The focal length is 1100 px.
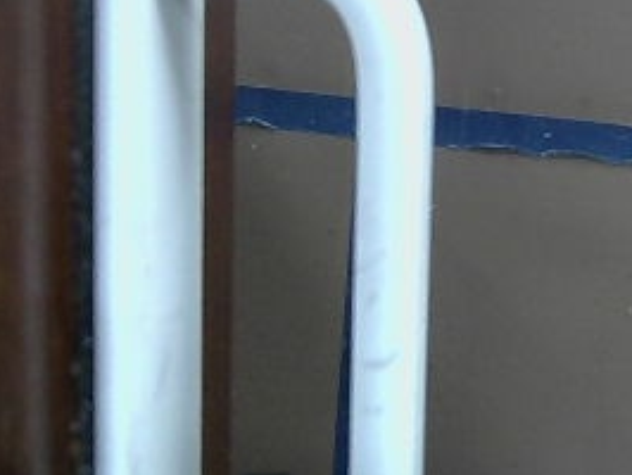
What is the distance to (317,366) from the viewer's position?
0.944ft

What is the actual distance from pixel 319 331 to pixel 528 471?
0.205 ft

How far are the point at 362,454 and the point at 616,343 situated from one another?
148 mm

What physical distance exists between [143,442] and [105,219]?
0.086 feet

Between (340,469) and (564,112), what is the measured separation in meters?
0.107

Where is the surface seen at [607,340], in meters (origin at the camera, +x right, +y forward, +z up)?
(0.070, 0.262, -0.025)

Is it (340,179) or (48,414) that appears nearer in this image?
(48,414)

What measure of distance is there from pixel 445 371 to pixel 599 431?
4.0 cm

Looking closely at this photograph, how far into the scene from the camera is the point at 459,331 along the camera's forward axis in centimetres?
27.4

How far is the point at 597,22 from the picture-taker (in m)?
0.249

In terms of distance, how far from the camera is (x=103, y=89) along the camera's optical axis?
117 millimetres

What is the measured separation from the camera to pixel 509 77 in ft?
0.847

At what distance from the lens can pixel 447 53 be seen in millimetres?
262

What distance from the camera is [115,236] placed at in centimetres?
12.0

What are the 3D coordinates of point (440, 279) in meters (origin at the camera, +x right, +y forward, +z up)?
(0.031, 0.273, -0.010)

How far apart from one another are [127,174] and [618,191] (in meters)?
0.163

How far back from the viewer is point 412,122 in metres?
0.122

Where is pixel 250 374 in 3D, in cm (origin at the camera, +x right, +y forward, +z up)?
(-1.6, 29.4, -3.4)

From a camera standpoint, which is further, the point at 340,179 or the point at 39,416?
the point at 340,179

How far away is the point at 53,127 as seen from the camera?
0.364ft
